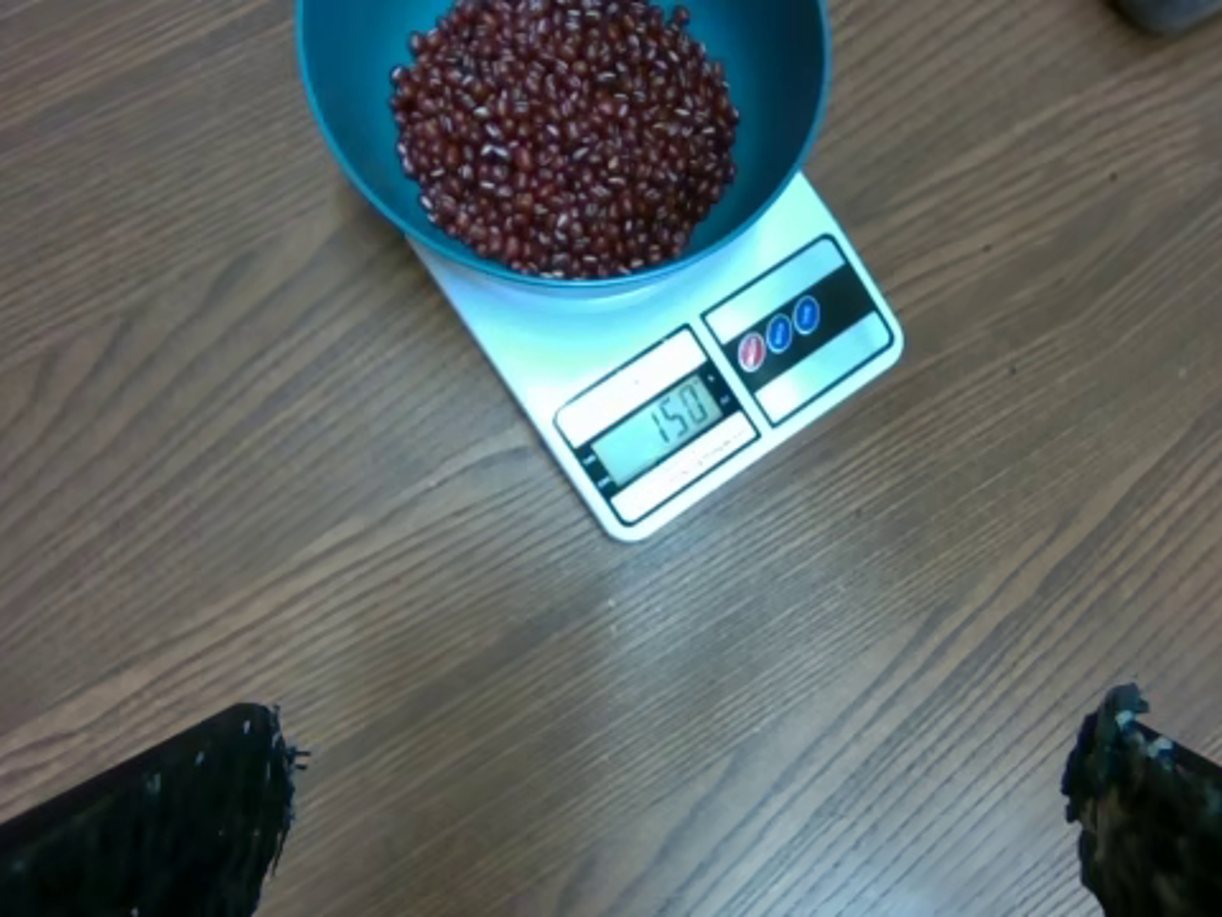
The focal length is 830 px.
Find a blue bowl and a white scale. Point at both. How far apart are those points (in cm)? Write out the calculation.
Blue bowl: pixel (337, 36), depth ≈ 26.3 cm
White scale: pixel (675, 373), depth ≈ 33.5 cm
Difference across the image ≈ 14.7 cm
Depth difference = 33.5 − 26.3 = 7.2 cm
Straight-line distance = √(difference across the image² + depth difference²) = √(14.7² + 7.2²) = 16.4 cm
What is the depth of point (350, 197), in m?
0.345
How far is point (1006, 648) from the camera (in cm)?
36.1
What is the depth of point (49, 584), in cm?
31.3
